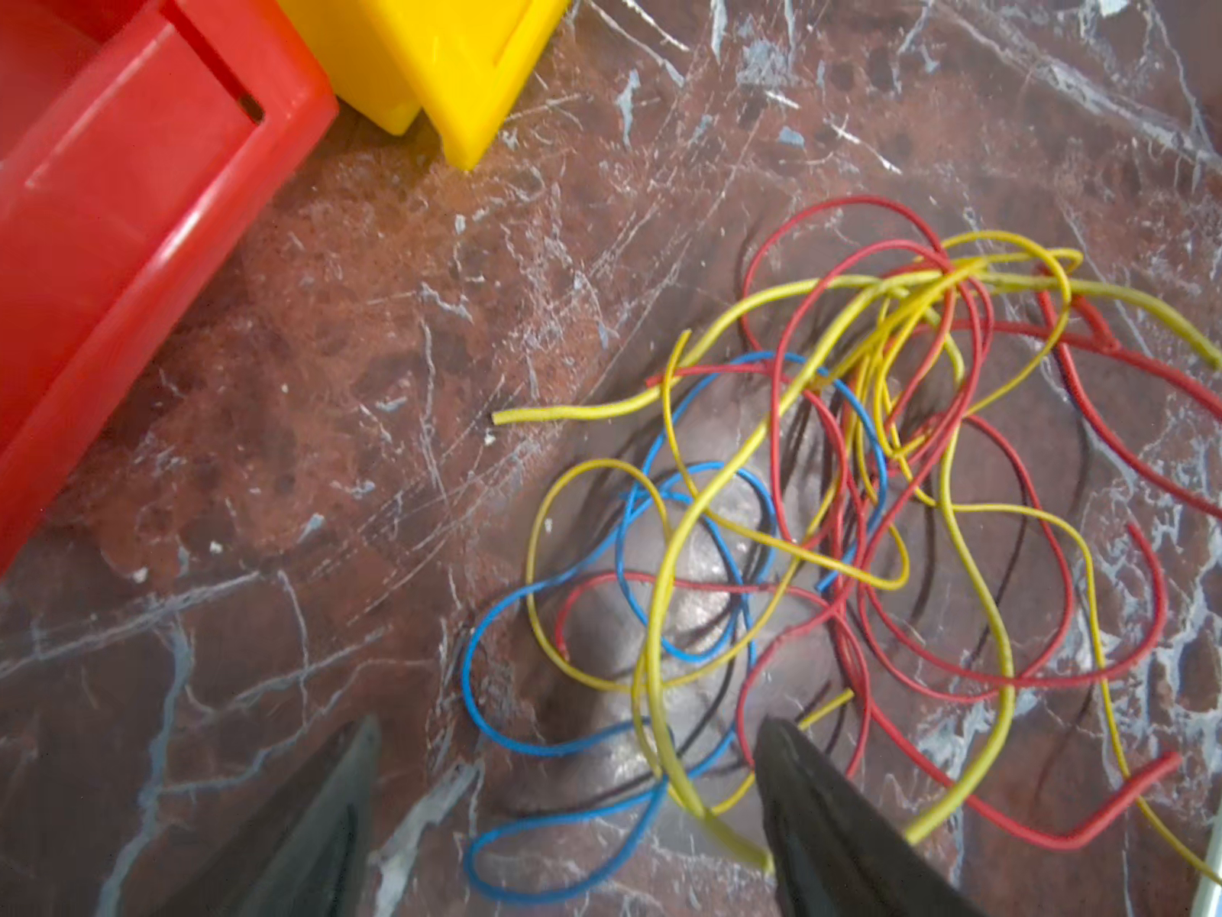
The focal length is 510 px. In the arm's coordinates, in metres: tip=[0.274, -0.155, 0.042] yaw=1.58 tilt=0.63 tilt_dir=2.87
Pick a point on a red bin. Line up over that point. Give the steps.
Red bin: at (72, 279)
Spot straight below the gripper: (536, 690)
Error right in the picture ≈ -0.082 m
Error up in the picture ≈ 0.076 m
Picture right, in the arm's axes = (cos(yaw), sin(yaw)) = (cos(1.58), sin(1.58)) = (-0.009, 1.000)
Picture up, in the arm's axes = (-sin(yaw), cos(yaw)) = (-1.000, -0.009)
Move = error right · picture right + error up · picture up = -0.082 · (-0.009, 1.000) + 0.076 · (-1.000, -0.009) = (-0.075, -0.083) m
New position = tip + move = (0.274, -0.155) + (-0.075, -0.083) = (0.199, -0.238) m
Length of the move = √((-0.075)² + (-0.083)²) = 0.112 m
Lined up already (within 0.02 m)? 0.112 ≥ 0.02, so no
